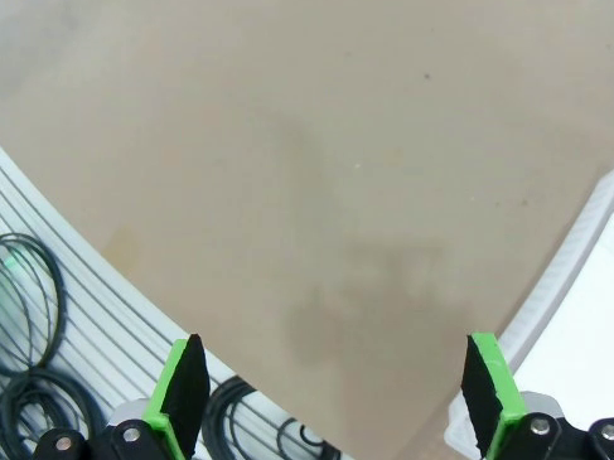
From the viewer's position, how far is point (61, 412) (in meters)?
0.60

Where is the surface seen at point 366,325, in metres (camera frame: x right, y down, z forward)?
(0.053, 0.088, 0.412)

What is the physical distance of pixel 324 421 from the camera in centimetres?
41.2

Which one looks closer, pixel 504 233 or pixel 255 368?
pixel 504 233

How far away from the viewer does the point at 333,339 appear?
416 millimetres

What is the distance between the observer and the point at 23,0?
0.53 m

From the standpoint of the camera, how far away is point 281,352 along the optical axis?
424 millimetres

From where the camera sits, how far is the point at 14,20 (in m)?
0.53

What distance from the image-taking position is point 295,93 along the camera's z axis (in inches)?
17.37

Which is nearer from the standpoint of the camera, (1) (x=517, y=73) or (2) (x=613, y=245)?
(2) (x=613, y=245)

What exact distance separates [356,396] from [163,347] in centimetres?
29.8

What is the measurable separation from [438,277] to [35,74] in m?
0.55

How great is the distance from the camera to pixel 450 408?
38.8 cm

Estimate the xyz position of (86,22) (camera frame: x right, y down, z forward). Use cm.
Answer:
(-28.7, -26.1, 49.9)

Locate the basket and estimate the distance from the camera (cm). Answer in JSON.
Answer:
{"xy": [556, 285], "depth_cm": 34.0}

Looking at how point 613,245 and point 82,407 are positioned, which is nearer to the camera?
point 613,245

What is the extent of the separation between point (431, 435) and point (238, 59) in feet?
1.38

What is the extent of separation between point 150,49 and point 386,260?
0.35 m
